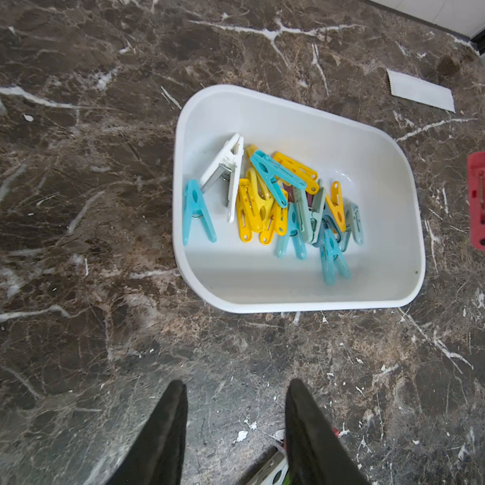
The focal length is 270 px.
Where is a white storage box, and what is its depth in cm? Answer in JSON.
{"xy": [237, 275], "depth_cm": 25.3}
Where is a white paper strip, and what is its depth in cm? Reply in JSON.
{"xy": [407, 86], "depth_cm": 41.4}
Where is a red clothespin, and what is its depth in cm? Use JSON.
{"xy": [482, 167], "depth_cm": 16.5}
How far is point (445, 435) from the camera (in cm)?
32.3
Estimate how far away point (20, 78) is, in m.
0.214
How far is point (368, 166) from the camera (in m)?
0.303
